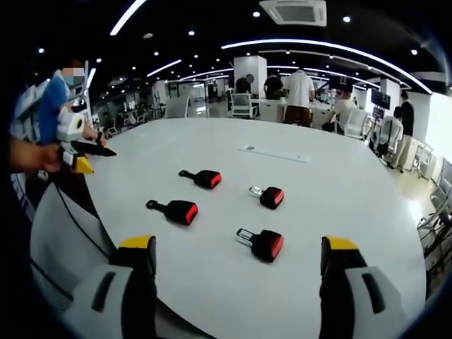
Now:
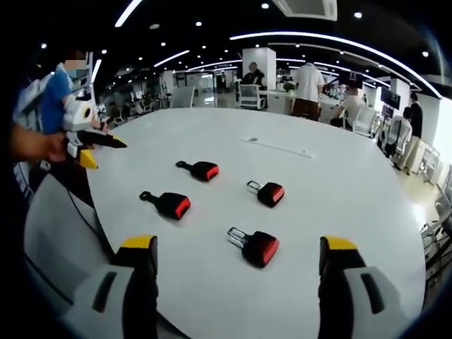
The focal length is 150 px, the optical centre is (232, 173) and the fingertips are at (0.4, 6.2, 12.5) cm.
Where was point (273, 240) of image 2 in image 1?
[279, 237]
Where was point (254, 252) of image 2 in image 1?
[262, 249]
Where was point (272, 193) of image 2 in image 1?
[274, 197]
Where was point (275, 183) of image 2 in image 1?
[275, 188]
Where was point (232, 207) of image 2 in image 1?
[237, 211]
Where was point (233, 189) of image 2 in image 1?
[236, 195]
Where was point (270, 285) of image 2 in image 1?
[277, 280]
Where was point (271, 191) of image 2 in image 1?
[272, 195]
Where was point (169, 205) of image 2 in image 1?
[178, 211]
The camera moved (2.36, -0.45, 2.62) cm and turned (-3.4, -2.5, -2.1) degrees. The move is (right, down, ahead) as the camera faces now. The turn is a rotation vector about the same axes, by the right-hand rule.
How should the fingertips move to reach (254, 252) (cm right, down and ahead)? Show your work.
In image 1: (262, 249)
Lens distortion: too large to triangulate
Estimated depth ~ 20.2 cm
Right of the camera ~ 3.3 cm
Down from the camera ~ 12.0 cm
From the fingertips = (right, down, depth) - fingertips = (3.3, 12.0, 20.2) - (0.4, 6.2, 12.5) = (2.9, 5.8, 7.7) cm
Between the fingers? no
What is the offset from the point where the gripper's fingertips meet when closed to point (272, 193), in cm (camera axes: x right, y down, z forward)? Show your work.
In image 1: (274, 197)
Lens distortion: small
Corrected for the turn = (274, 197) rotated by (3.4, 2.5, 2.1) degrees = (280, 190)
Shift in x = 280 - 272 = 8 px, too small to triangulate
Estimated depth ~ 30.2 cm
Right of the camera ~ 8.5 cm
Down from the camera ~ 4.3 cm
From the fingertips = (right, down, depth) - fingertips = (8.5, 4.3, 30.2) - (0.4, 6.2, 12.5) = (8.1, -1.9, 17.7) cm
Between the fingers? no
